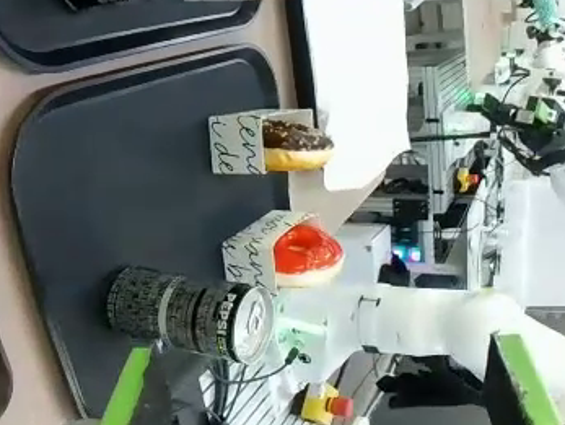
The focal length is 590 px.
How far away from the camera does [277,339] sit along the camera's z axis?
99.2 cm

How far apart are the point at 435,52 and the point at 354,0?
2158mm

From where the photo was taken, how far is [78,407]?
38.5 centimetres

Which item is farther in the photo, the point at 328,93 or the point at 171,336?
the point at 328,93

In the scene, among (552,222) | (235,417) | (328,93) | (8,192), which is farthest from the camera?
(552,222)

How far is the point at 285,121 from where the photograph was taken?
1.746 feet

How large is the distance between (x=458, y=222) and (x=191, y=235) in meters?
2.32

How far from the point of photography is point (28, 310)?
348 millimetres

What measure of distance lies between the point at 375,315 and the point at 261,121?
0.54m

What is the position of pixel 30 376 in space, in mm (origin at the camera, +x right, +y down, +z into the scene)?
(-164, 107, 348)

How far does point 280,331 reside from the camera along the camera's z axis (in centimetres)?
99.4

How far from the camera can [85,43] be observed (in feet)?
1.23

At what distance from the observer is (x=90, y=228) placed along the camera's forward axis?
393mm

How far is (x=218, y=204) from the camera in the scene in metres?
0.54

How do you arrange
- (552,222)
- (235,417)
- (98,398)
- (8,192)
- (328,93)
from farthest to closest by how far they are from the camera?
(552,222) > (235,417) > (328,93) > (98,398) > (8,192)

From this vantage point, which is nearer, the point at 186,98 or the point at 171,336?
the point at 171,336

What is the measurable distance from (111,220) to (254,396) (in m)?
0.61

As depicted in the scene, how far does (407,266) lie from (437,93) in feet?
2.68

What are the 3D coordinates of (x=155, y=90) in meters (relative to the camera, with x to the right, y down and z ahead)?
(-0.100, -0.094, 0.444)

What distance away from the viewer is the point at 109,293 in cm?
40.5

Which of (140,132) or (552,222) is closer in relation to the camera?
(140,132)

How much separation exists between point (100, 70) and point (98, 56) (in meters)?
0.01

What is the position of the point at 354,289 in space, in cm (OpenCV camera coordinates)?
(12.1, 13.1, 98.7)
